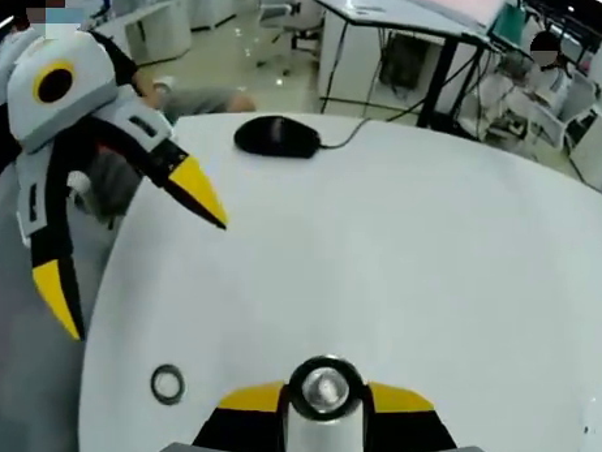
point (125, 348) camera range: 0.20 m
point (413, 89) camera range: 1.82 m
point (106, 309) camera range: 0.22 m
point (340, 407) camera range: 0.10 m
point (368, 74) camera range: 1.58 m
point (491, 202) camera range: 0.32 m
